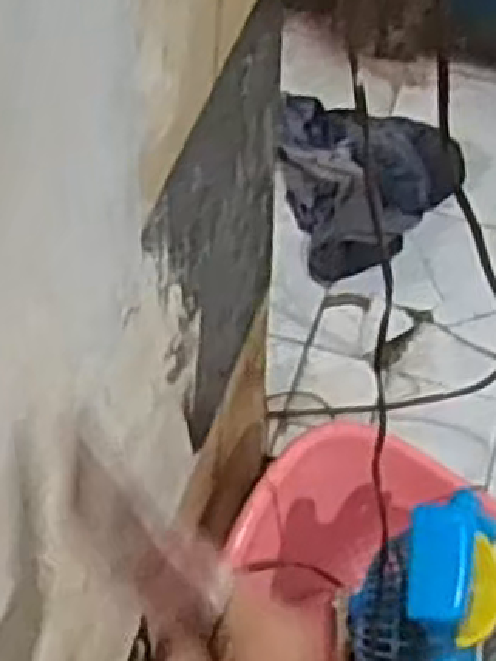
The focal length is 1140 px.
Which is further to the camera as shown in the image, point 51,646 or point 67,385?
point 51,646

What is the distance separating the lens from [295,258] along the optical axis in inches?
64.70

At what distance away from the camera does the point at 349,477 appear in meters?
1.139

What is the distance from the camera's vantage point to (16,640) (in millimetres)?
619

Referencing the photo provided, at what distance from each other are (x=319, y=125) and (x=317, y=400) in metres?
0.466

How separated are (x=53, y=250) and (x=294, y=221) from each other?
116.5cm

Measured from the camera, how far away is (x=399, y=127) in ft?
5.640

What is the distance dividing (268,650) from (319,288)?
0.692m

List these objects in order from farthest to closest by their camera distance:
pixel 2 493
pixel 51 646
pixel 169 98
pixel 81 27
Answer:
pixel 51 646
pixel 169 98
pixel 2 493
pixel 81 27

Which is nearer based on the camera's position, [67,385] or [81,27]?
[81,27]

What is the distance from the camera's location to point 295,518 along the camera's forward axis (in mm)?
1113

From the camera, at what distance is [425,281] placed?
1.657m

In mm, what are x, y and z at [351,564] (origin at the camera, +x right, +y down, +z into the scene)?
(106, 241, 1160)

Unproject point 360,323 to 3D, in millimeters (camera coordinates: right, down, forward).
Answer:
(159, -10, 1602)

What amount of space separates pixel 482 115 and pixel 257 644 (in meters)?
0.979

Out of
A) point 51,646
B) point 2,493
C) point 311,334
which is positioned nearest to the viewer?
point 2,493

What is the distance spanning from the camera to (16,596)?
0.594 metres

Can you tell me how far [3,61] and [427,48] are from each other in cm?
149.4

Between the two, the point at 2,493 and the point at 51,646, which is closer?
the point at 2,493

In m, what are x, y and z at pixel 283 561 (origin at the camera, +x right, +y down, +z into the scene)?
(0.035, 0.224, 1.094)

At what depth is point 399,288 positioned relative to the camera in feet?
5.508

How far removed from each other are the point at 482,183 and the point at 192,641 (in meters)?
1.369

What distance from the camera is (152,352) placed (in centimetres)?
73.4
